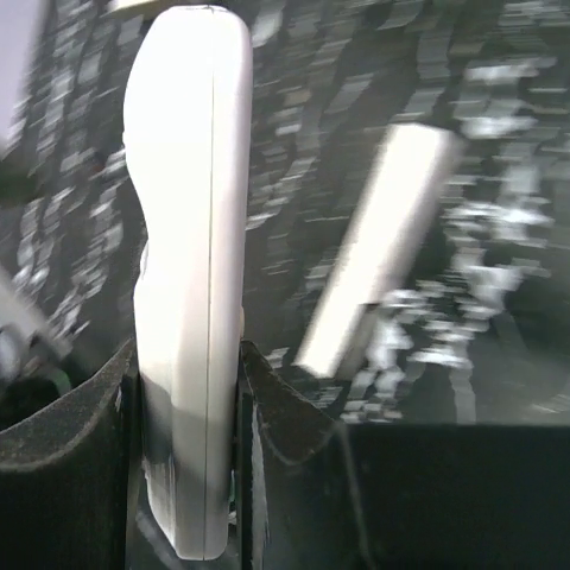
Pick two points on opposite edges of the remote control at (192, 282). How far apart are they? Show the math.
Physical span ≈ 2.1 cm
Edge pixels: (138, 280), (241, 284)
Apparent span = sqrt((241 - 138)^2 + (284 - 280)^2) = 103 px
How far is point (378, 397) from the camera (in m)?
0.314
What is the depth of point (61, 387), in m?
0.527
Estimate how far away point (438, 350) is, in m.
0.290
